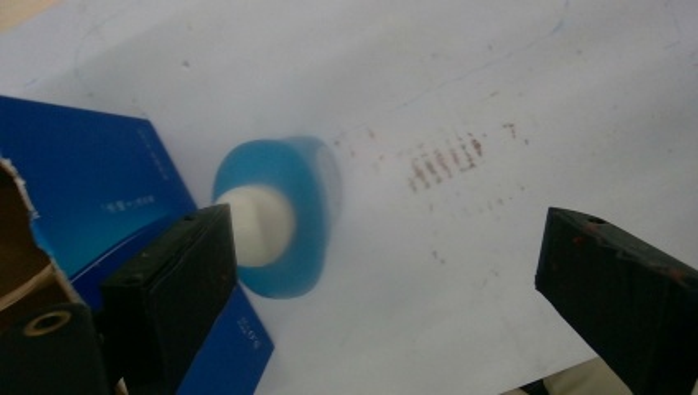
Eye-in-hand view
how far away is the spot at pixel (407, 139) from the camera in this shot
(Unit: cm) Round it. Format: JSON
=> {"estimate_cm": 32}
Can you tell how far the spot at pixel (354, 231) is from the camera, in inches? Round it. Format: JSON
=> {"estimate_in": 13}
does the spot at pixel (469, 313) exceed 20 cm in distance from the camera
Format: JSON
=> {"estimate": true}
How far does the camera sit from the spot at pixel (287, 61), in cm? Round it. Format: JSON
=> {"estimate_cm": 31}
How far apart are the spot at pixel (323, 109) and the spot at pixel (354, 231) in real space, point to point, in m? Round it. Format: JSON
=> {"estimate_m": 0.11}
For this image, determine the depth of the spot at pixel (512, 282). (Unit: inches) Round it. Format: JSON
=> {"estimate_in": 13}
